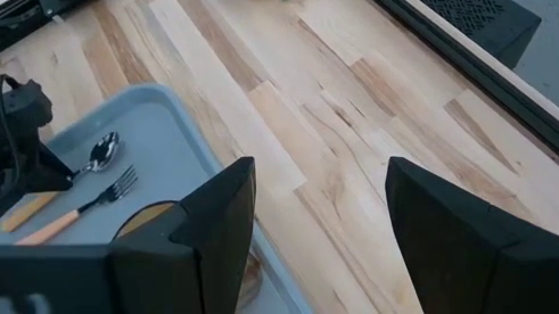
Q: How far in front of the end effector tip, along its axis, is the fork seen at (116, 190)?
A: 311 mm.
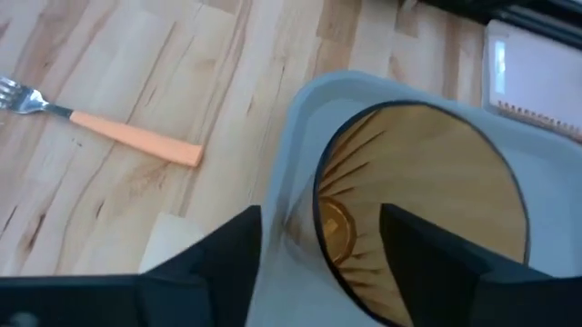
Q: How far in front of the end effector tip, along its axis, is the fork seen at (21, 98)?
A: 153 mm.
